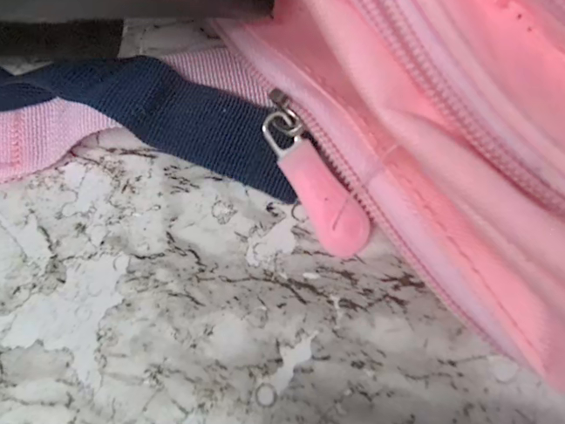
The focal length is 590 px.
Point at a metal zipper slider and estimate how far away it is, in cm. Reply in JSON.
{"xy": [338, 220], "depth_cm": 15.3}
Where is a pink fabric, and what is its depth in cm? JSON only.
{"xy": [30, 136], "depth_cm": 19.1}
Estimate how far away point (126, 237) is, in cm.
17.3
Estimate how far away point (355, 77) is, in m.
0.121
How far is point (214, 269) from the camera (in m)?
0.164
